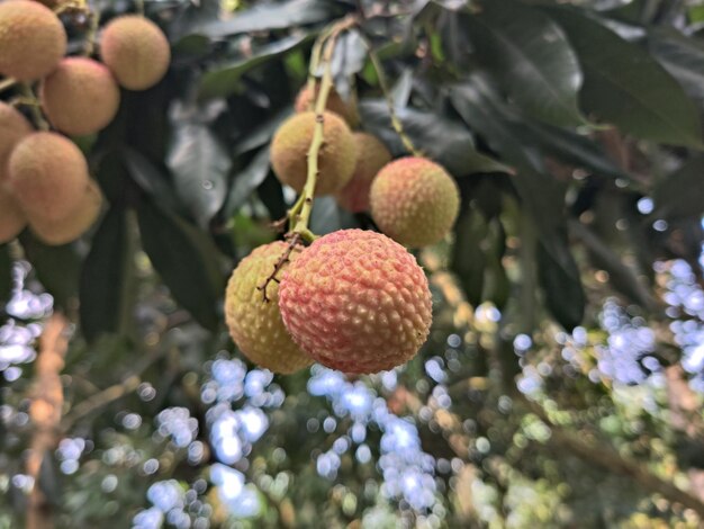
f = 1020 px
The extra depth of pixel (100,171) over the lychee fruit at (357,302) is 178 millimetres.
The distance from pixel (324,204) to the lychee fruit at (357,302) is 125 millimetres.
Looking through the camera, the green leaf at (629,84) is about 346 millimetres away.
